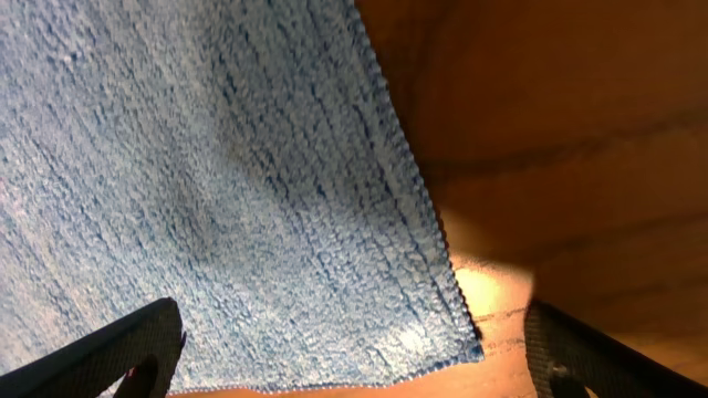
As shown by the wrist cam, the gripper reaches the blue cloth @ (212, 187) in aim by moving up.
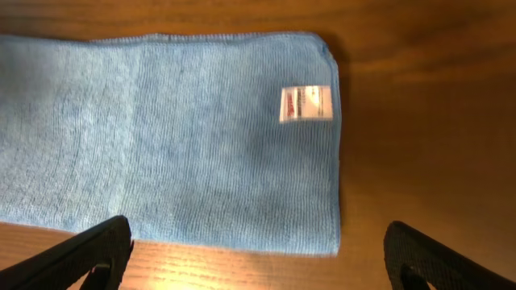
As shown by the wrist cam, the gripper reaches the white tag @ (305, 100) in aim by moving up.
